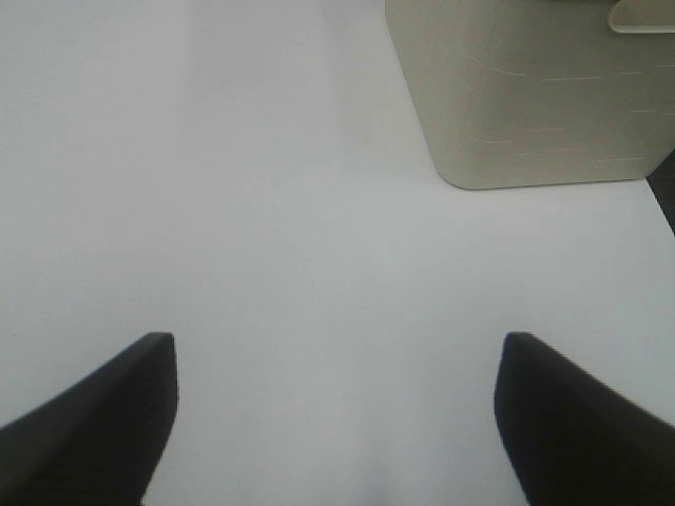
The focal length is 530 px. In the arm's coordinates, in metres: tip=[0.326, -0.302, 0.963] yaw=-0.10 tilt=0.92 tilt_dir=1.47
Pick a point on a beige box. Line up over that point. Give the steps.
Beige box: pixel (526, 95)
Spot straight below the gripper: (328, 490)
Gap right in the picture ≈ 0.135 m
Gap up in the picture ≈ 0.237 m
Picture right, in the arm's axes = (cos(yaw), sin(yaw)) = (cos(-0.10), sin(-0.10)) = (0.995, -0.100)
Picture up, in the arm's axes = (-sin(yaw), cos(yaw)) = (0.100, 0.995)
Move = gap right · picture right + gap up · picture up = 0.135 · (0.995, -0.100) + 0.237 · (0.100, 0.995) = (0.158, 0.222) m
Goal = tip + move = (0.326, -0.302) + (0.158, 0.222) = (0.484, -0.080) m
Distance to move = √(0.158² + 0.222²) = 0.272 m
Already lined up (within 0.02 m)? 0.272 ≥ 0.02, so no
